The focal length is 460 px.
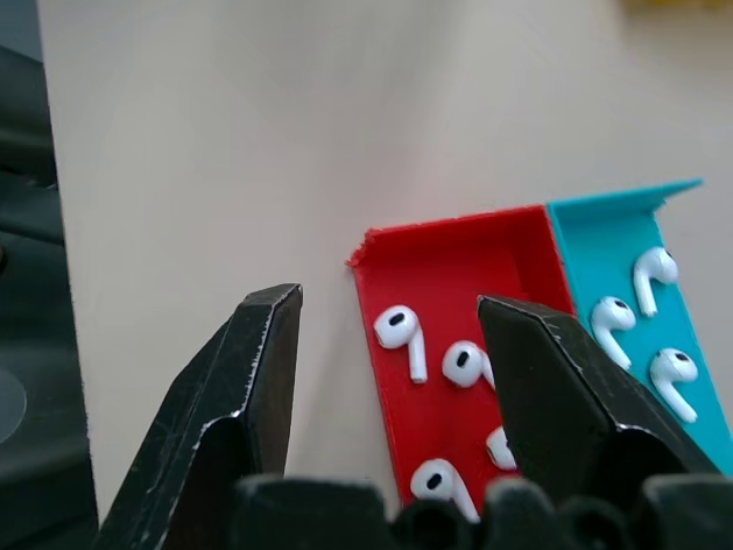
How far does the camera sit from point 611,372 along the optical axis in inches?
2.68

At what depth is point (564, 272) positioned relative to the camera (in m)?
0.17

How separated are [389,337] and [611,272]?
0.332ft

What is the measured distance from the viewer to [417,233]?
0.16 meters

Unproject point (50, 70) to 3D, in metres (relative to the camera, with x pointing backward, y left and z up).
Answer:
(-0.182, 0.128, 0.083)

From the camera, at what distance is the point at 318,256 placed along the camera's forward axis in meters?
0.18

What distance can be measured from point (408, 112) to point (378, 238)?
0.07m

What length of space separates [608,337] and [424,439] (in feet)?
0.28

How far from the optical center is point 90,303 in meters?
0.16

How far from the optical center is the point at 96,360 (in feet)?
0.52

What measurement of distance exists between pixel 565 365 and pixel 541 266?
11.2 centimetres

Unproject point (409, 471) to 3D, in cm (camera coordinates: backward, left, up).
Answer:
(-16.7, -1.6, -7.2)

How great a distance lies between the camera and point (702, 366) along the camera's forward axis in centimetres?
19.2

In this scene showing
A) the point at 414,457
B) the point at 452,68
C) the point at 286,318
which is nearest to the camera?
the point at 286,318

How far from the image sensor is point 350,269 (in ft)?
0.58

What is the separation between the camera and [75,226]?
168 millimetres

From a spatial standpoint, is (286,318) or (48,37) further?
(48,37)

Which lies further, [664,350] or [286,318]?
[664,350]

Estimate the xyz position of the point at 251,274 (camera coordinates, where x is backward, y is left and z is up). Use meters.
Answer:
(-0.172, 0.043, 0.000)

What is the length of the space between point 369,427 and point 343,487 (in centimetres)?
11.8

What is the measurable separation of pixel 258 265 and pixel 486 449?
111mm

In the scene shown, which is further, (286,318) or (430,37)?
(430,37)

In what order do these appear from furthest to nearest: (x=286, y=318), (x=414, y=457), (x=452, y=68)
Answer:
(x=452, y=68), (x=414, y=457), (x=286, y=318)
